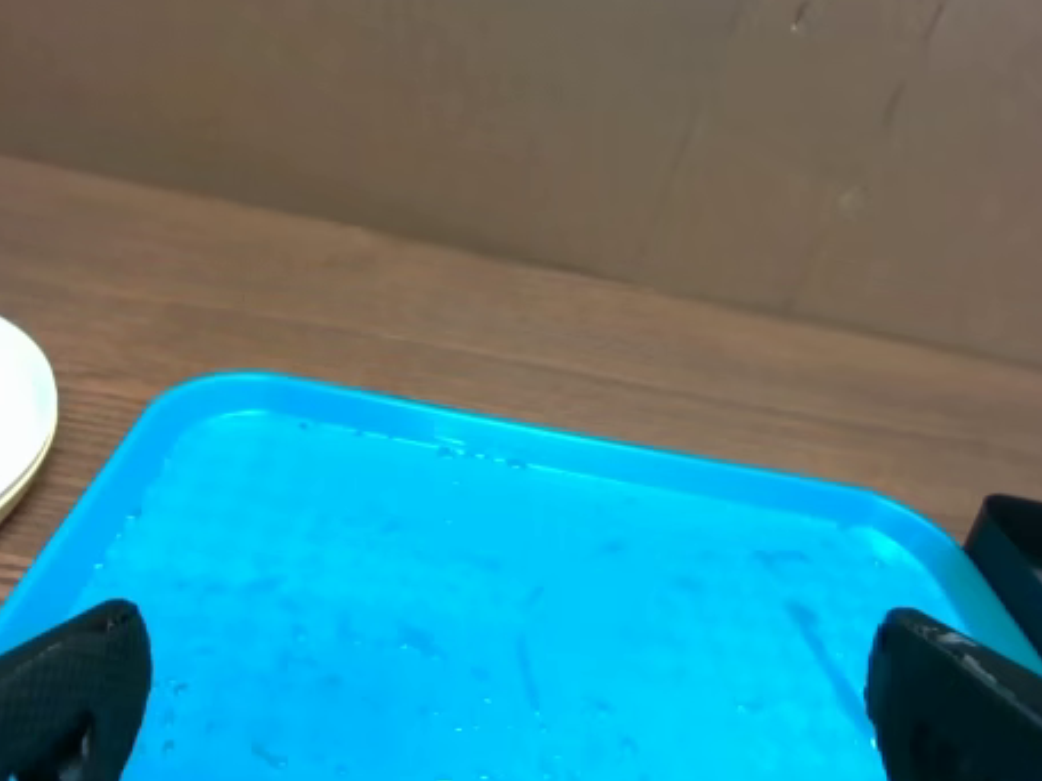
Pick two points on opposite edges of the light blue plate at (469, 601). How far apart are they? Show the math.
Real size ≈ 41.8 cm
Edge pixels: (23, 581), (981, 581)
Size in pixels = 981 − 23 = 958 px
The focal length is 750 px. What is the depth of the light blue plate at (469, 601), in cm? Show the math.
Depth = focal length × real size / size in pixels = 750 × 41.8 / 958 = 32.7 cm
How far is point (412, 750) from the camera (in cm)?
24.2
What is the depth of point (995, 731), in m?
0.072
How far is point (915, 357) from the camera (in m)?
0.630
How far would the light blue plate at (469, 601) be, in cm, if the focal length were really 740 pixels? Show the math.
Depth = focal length × real size / size in pixels = 740 × 41.8 / 958 = 32.3 cm
